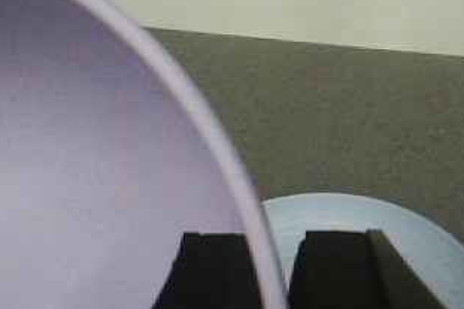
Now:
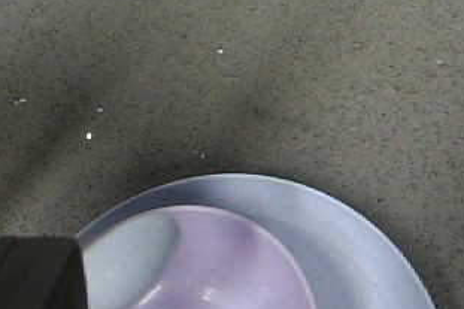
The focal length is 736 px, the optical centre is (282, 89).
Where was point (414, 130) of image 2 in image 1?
[432, 172]
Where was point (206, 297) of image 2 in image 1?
hidden
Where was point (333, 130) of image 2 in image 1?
[371, 177]
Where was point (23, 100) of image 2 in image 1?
hidden
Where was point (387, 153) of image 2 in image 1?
[415, 186]
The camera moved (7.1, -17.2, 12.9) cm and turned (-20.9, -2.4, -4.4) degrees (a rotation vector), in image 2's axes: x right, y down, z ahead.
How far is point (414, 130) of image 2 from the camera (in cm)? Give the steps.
In image 1: (432, 172)
Lens distortion: small
Corrected for the turn = (432, 172) rotated by (20.9, 2.4, 4.4) degrees = (472, -88)
Disparity in y = -88 - 130 = -218 px
Pixels from centre = -88 - 89 = -177 px
Depth = (focal length * move down - pixels from centre * move ahead) / disparity = (736 * (-17.2) - (-177) * 12.9) / (-218) = (-12659.2 - (-2283.3)) / (-218) = -10375.9 / (-218) = 47.6 cm
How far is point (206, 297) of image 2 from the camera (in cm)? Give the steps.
In image 1: hidden, so can't triangulate
Depth by eye ~ 39.5 cm
